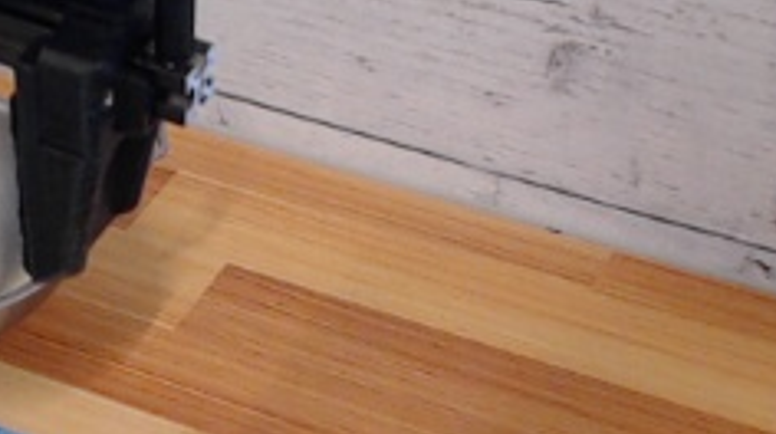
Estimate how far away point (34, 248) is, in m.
0.340
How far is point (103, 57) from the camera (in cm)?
30.6
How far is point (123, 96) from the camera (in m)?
0.317
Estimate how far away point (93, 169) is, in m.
0.320
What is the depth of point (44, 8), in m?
0.320
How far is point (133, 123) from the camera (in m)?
0.325
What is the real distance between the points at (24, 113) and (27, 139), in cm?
0.5
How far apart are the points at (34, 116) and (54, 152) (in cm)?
0.7
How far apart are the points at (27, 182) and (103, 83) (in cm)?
2.6
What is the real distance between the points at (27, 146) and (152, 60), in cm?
2.5
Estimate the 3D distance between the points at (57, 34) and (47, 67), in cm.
0.6
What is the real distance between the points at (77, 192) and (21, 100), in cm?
1.8
